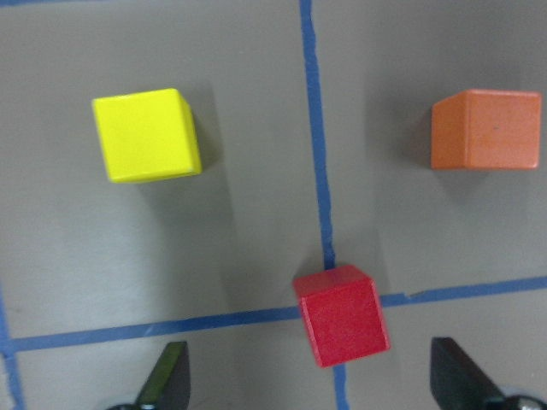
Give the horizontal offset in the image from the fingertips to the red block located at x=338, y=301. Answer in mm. 26 to the right
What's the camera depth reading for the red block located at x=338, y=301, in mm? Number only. 246
